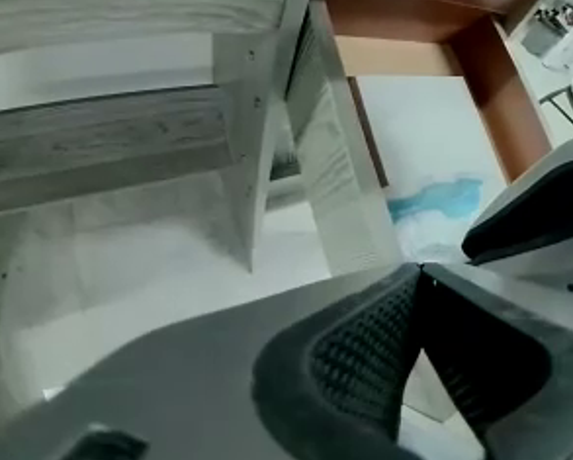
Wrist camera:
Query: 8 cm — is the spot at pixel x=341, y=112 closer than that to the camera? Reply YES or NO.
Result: NO
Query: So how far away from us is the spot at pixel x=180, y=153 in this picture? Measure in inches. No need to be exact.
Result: 19 in
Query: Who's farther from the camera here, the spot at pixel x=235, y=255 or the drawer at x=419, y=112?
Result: the spot at pixel x=235, y=255
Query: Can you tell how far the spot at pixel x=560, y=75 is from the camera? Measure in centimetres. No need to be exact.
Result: 134 cm
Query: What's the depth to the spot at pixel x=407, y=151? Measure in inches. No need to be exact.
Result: 7 in
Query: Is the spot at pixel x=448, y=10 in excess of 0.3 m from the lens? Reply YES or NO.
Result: NO
